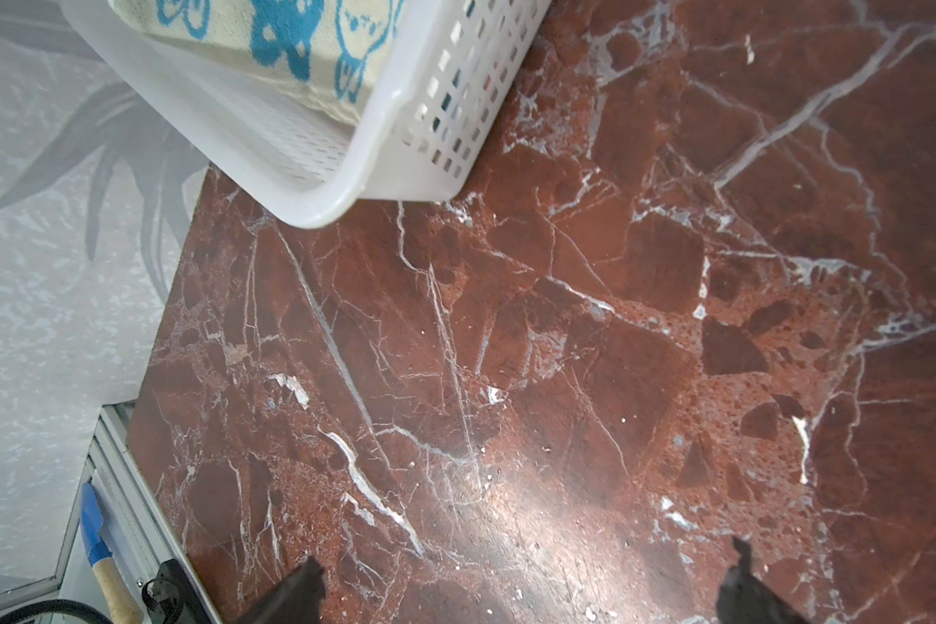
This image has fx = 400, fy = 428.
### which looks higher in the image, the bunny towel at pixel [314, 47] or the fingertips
the bunny towel at pixel [314, 47]

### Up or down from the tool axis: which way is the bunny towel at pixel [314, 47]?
up

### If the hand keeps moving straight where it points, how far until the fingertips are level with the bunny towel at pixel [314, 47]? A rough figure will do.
25 cm

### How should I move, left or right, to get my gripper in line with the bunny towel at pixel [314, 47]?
left

